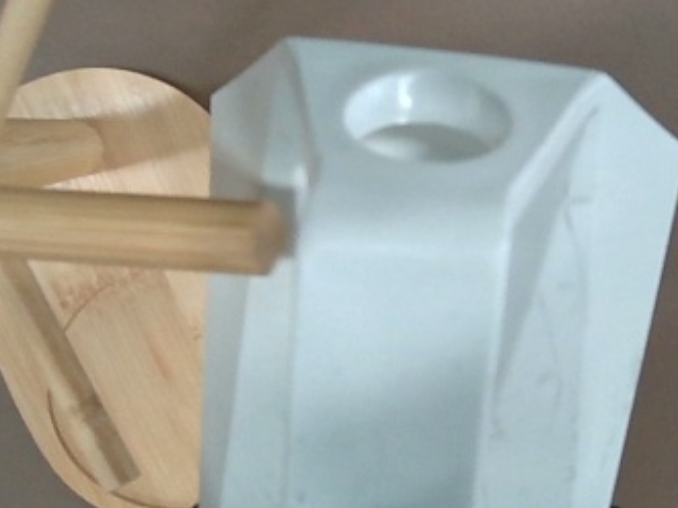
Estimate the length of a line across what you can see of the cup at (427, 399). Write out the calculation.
Actual size ≈ 6.3 cm
Edges: (203, 393), (630, 406)
Apparent size = √((630 − 203)² + (406 − 393)²) = 427 px
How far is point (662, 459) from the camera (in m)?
0.449
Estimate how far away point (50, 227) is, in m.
0.096
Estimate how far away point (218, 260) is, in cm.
9.3
